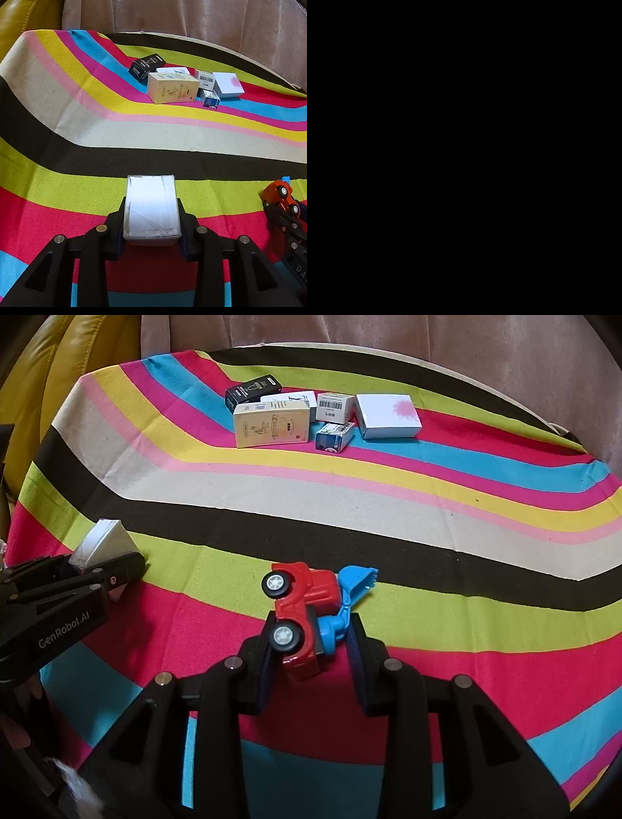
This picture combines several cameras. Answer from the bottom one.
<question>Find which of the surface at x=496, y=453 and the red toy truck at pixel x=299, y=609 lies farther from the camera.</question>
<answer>The surface at x=496, y=453 is farther.</answer>
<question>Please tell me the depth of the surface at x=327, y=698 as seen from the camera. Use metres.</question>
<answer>The surface at x=327, y=698 sits about 0.105 metres away.</answer>
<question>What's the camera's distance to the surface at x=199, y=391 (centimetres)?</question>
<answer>Roughly 27.2 centimetres from the viewpoint.</answer>
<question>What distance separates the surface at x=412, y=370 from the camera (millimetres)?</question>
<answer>It's 270 millimetres away.</answer>
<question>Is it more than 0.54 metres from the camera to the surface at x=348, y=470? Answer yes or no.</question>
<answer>No.</answer>
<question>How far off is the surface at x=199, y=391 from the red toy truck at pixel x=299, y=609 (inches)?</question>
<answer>It comes to 14.8 inches.</answer>
